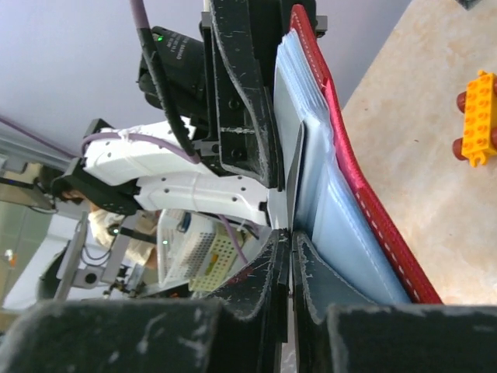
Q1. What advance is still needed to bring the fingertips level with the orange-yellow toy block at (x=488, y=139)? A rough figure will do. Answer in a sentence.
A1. I'd say 186 millimeters.

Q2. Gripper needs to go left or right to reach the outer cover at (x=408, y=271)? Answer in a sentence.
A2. The answer is right.

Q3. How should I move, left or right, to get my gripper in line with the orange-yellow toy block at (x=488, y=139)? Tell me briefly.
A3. Right, no doubt.

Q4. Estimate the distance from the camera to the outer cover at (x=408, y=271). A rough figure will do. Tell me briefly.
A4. About 94 millimeters.

